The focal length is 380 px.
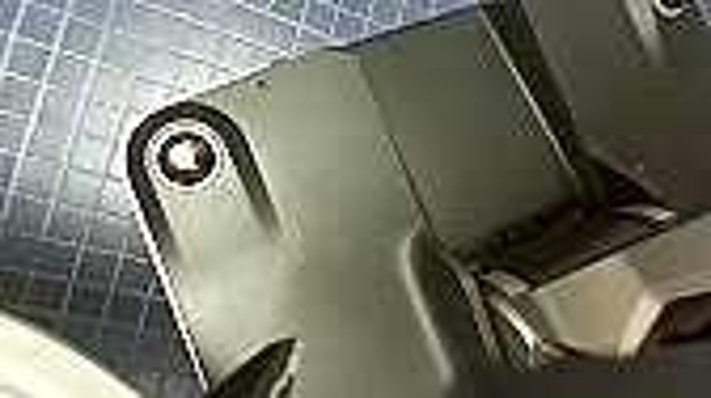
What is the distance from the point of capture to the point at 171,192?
0.319 m

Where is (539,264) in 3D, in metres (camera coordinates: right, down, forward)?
(0.163, 0.048, 0.327)

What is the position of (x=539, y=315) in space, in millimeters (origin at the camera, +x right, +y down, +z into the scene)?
(134, 75, 267)

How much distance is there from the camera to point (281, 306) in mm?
325

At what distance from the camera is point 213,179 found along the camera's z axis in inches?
12.78

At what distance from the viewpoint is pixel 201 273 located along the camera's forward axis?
319mm

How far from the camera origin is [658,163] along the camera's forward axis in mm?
421

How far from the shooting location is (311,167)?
0.342 m

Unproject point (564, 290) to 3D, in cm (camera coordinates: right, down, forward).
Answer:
(14.0, 5.3, 24.6)

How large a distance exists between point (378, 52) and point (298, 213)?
21.1 centimetres

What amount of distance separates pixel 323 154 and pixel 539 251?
0.721ft

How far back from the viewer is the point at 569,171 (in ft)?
1.397

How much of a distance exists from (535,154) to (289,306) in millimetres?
309

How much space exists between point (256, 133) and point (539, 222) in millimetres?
309

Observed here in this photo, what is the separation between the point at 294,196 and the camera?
1.104 feet

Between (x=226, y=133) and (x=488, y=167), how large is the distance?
0.268 meters

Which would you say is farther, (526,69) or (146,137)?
(526,69)

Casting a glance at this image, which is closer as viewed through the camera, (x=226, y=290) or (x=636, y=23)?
(x=226, y=290)

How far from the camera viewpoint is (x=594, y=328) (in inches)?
9.41

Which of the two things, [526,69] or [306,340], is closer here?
[306,340]

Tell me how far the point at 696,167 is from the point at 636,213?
159 millimetres
